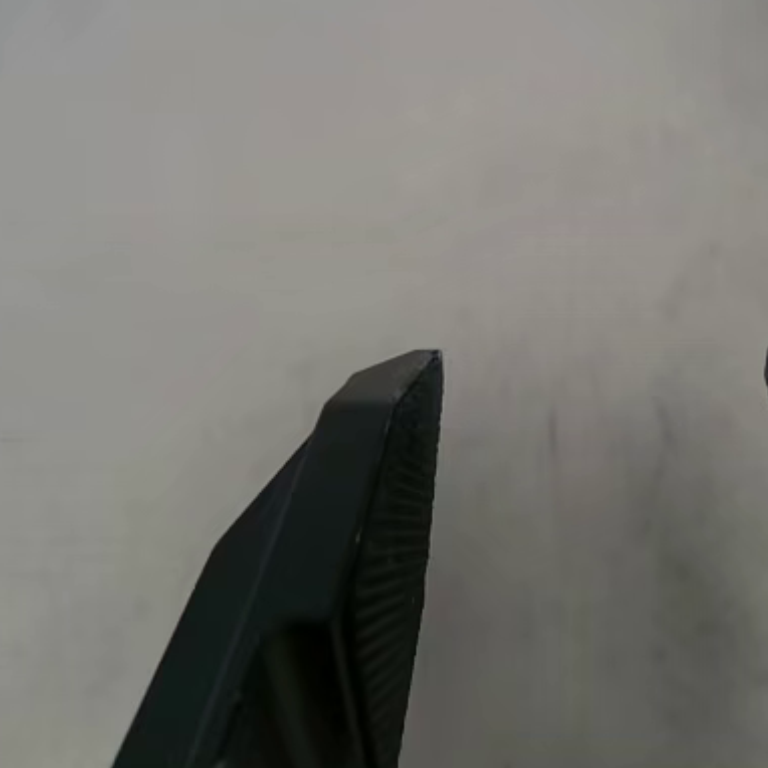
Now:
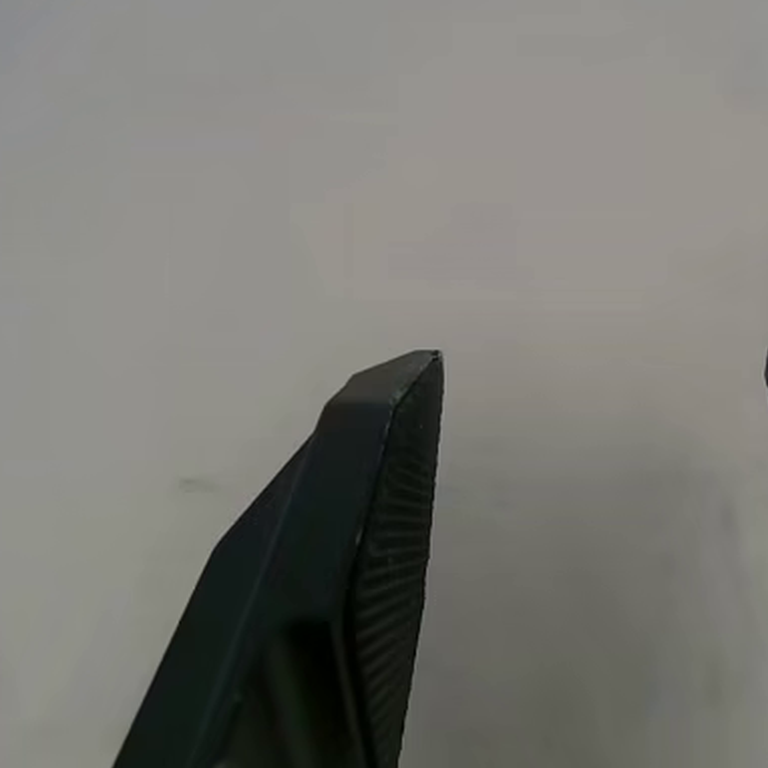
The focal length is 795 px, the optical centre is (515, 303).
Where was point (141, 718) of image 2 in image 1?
on the gripper
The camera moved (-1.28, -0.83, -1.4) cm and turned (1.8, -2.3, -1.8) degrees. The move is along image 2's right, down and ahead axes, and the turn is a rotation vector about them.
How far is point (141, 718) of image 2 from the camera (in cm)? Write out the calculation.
Match in image 1: it moves with the camera, so can't triangulate
Estimated depth ~ 5.7 cm
